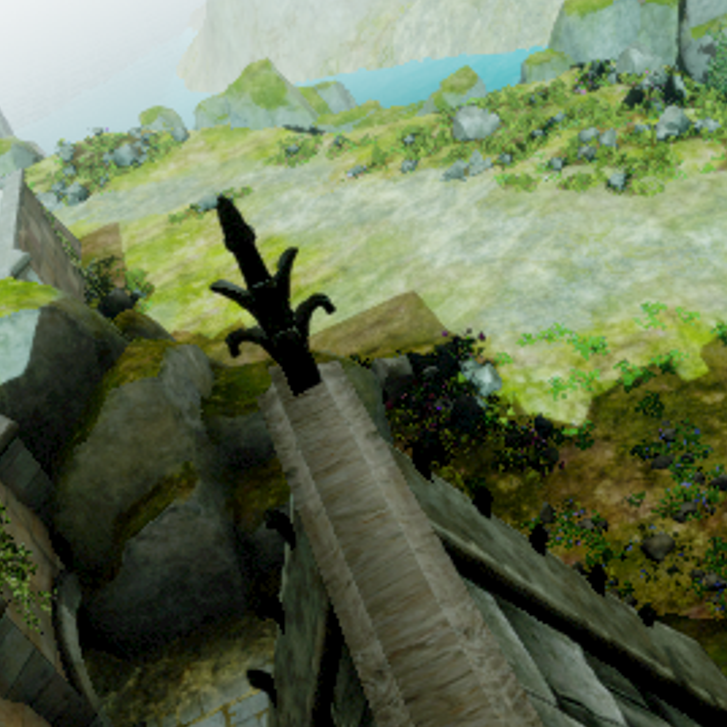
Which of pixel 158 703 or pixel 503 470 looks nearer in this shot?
pixel 158 703

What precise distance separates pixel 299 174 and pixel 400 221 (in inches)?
328

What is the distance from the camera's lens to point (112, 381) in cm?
1724

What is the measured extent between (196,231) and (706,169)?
752 inches

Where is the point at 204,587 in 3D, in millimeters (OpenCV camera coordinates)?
(-3238, 4646, 17279)

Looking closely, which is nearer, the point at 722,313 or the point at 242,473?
the point at 242,473

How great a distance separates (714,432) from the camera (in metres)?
19.0

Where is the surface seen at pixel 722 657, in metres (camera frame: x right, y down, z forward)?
(6.16, 5.09, 14.31)

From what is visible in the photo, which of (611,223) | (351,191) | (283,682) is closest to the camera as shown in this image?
(283,682)

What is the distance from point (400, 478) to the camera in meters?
3.35

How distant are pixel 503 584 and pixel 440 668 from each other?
1483mm

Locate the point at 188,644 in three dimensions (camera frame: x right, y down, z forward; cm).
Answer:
(-362, 587, 1733)

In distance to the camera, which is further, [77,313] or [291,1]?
[291,1]

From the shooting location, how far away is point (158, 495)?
16.9 metres

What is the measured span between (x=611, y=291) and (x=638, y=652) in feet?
65.8

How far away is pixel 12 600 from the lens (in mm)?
14215

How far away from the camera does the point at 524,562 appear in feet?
14.0

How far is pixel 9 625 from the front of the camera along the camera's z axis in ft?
41.4

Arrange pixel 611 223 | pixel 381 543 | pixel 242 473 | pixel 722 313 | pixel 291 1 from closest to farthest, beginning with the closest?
pixel 381 543, pixel 242 473, pixel 722 313, pixel 611 223, pixel 291 1

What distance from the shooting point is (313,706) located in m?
3.89

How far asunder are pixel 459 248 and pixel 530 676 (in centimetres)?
2446

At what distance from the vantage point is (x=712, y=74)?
103 ft

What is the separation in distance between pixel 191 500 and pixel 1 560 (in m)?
3.62
